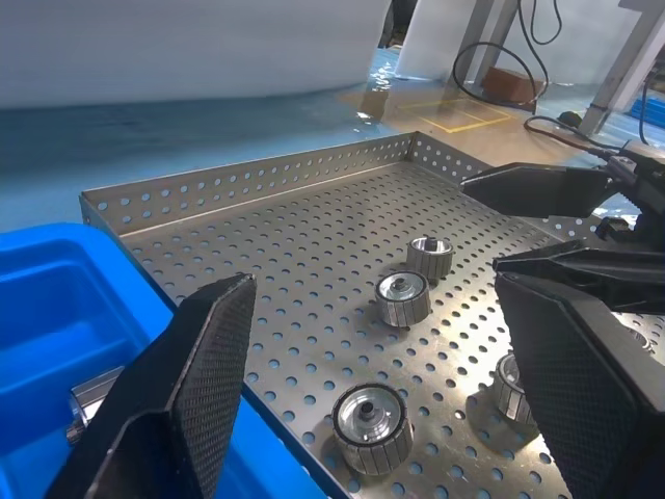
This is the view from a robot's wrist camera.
Estimate how far from the lens the spot at pixel x=327, y=133 is.
[1] 0.16 metres [2] 0.30 metres [3] 0.56 metres [4] 0.08 metres
Answer: 3
Which one is closer to the lens, the spot at pixel x=539, y=258 or the spot at pixel x=580, y=309, in this image?
[1] the spot at pixel x=580, y=309 [2] the spot at pixel x=539, y=258
Answer: 1
Along the viewing direction, how far away is the spot at pixel x=566, y=308?
[1] 0.16 metres [2] 0.33 metres [3] 0.08 metres
Answer: 3
